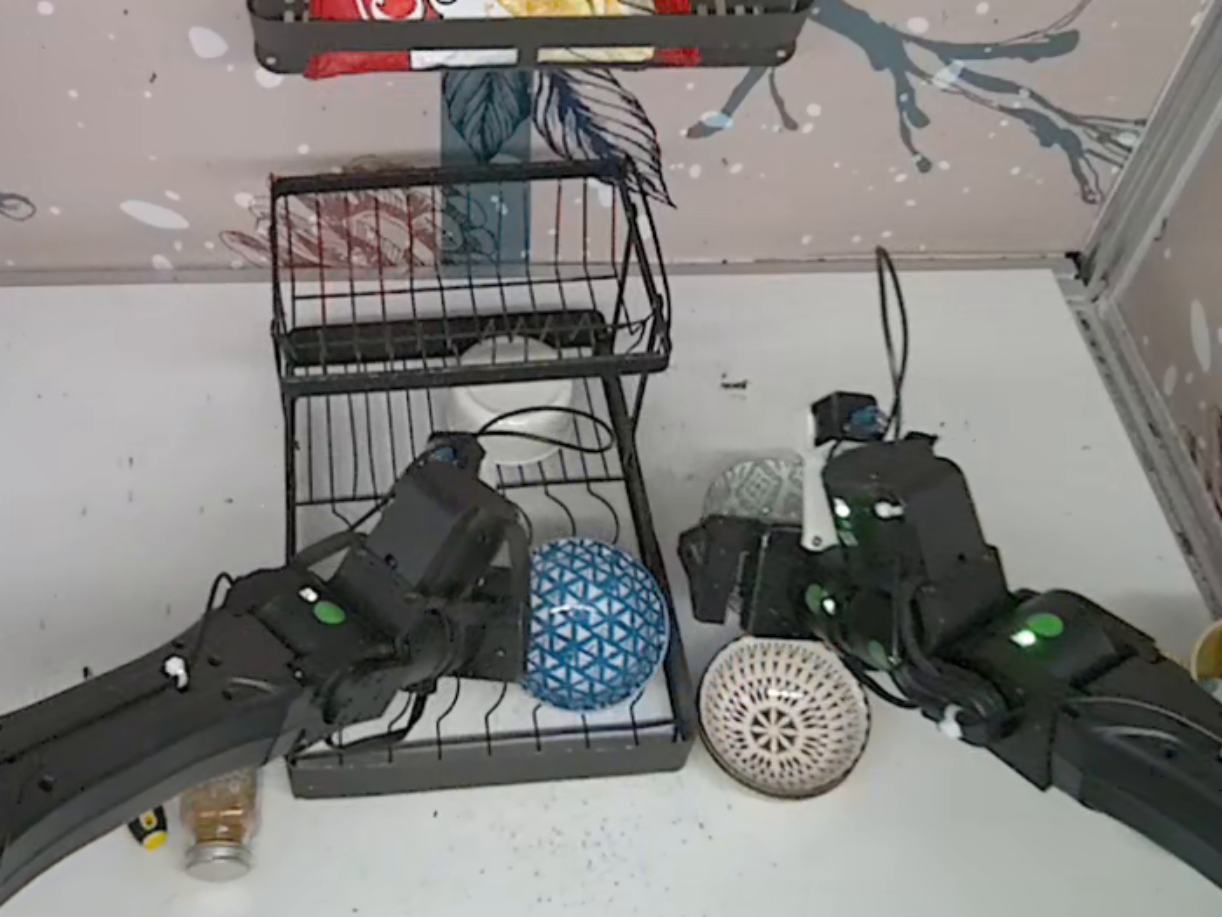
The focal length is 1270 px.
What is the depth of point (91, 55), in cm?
109.9
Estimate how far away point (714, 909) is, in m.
0.856
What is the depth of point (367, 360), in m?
1.130
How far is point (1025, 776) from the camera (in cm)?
58.2
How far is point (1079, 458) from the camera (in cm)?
109.6
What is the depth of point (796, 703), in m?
0.908
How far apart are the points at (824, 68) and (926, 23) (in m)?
0.090
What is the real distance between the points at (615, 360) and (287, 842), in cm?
40.3
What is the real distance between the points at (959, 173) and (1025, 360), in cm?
18.6
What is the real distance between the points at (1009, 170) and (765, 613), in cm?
67.1
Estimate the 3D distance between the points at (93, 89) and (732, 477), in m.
0.647
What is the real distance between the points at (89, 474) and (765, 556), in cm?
60.1
